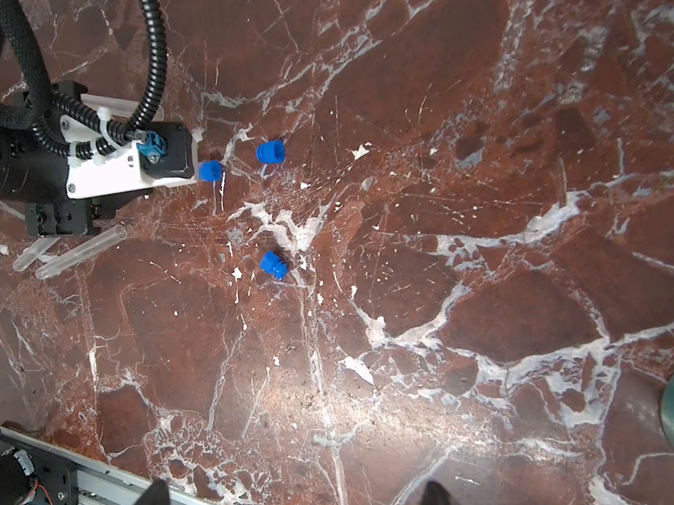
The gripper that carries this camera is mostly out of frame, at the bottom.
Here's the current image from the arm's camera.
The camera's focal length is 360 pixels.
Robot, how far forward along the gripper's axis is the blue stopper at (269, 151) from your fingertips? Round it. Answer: about 24cm
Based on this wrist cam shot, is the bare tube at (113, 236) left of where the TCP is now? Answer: yes
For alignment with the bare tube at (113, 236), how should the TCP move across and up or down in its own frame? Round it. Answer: 19cm to the left, then 3cm down
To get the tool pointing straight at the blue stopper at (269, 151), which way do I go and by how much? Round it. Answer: 2cm to the left, then 5cm up
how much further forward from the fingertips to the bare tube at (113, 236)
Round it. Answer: about 30cm
